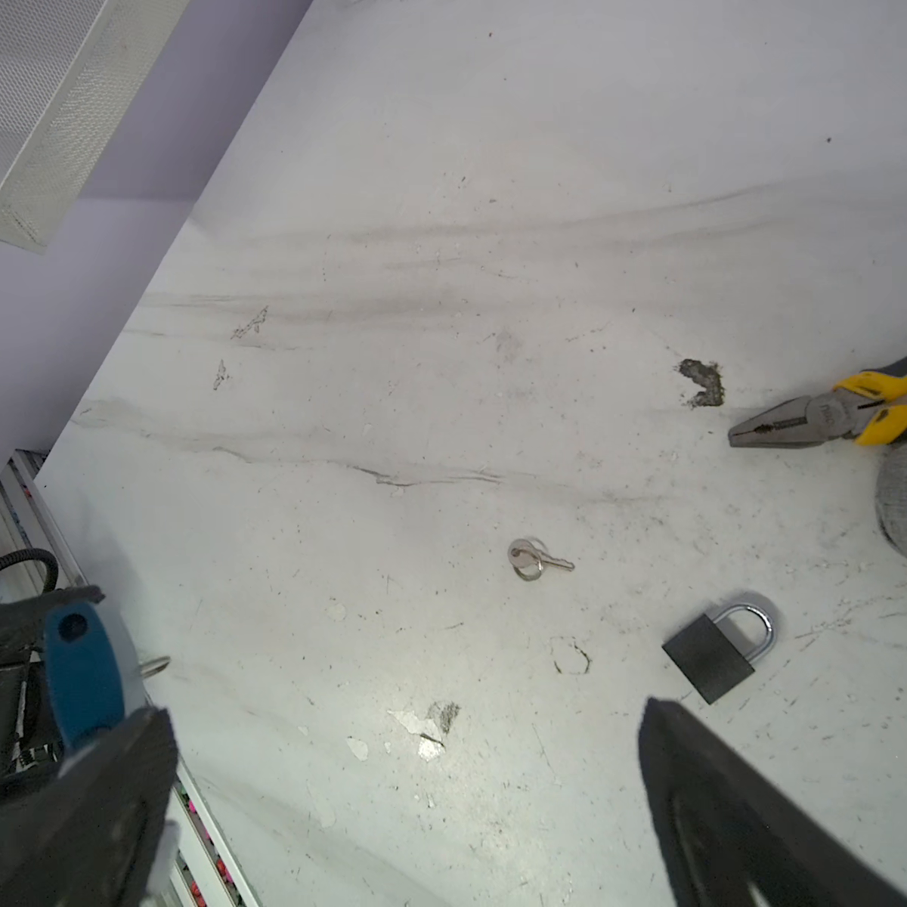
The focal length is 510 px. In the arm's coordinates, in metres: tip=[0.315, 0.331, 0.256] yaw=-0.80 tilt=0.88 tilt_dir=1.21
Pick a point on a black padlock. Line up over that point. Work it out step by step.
Black padlock: at (703, 653)
Where the gripper would land: (581, 645)
Offset right in the picture ≈ 0.061 m
Offset up in the picture ≈ -0.002 m
Picture right, in the arm's axes = (cos(yaw), sin(yaw)) = (cos(-0.80), sin(-0.80)) = (0.697, -0.717)
Picture up, in the arm's axes = (-sin(yaw), cos(yaw)) = (0.717, 0.697)
Move = offset right × picture right + offset up × picture up = 0.061 × (0.697, -0.717) + (-0.002) × (0.717, 0.697) = (0.041, -0.045) m
New position = tip + move = (0.315, 0.331) + (0.041, -0.045) = (0.356, 0.286) m
Length of the move = √(0.041² + (-0.045)²) = 0.061 m
Lined up to begin with (within 0.02 m)? 0.061 ≥ 0.02, so no
